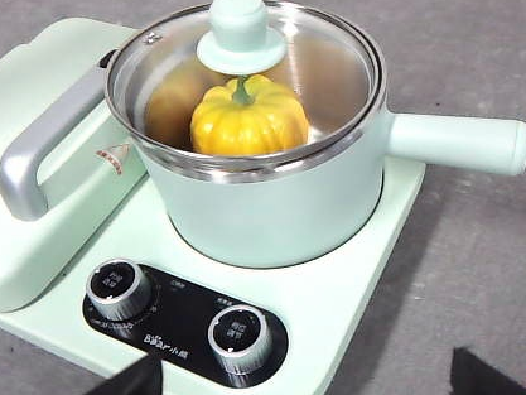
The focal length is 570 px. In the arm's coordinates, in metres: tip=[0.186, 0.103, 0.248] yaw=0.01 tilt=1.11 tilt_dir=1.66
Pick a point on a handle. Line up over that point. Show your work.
Handle: pixel (468, 143)
Spot straight below the gripper: below the image
Gap right in the image ≈ 0.076 m
Gap up in the image ≈ 0.191 m
Image right, in the arm's axes = (cos(yaw), sin(yaw)) = (cos(0.01), sin(0.01)) = (1.000, 0.010)
Image up, in the arm's axes = (-sin(yaw), cos(yaw)) = (-0.010, 1.000)
Move = gap right × image right + gap up × image up = 0.076 × (1.000, 0.010) + 0.191 × (-0.010, 1.000) = (0.074, 0.192) m
Target = tip + move = (0.186, 0.103) + (0.074, 0.192) = (0.260, 0.295) m
Length of the move = √(0.074² + 0.192²) = 0.206 m
Already lined up (within 0.02 m)? 0.206 ≥ 0.02, so no
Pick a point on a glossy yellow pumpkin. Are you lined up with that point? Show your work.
Glossy yellow pumpkin: pixel (250, 115)
Spot straight below the gripper: below the image
Gap right in the image ≈ -0.054 m
Gap up in the image ≈ 0.244 m
Image right, in the arm's axes = (cos(yaw), sin(yaw)) = (cos(0.01), sin(0.01)) = (1.000, 0.010)
Image up, in the arm's axes = (-sin(yaw), cos(yaw)) = (-0.010, 1.000)
Move = gap right × image right + gap up × image up = -0.054 × (1.000, 0.010) + 0.244 × (-0.010, 1.000) = (-0.056, 0.243) m
Target = tip + move = (0.186, 0.103) + (-0.056, 0.243) = (0.130, 0.346) m
Length of the move = √((-0.056)² + 0.243²) = 0.249 m
Lined up (within 0.02 m)? 0.249 ≥ 0.02, so no
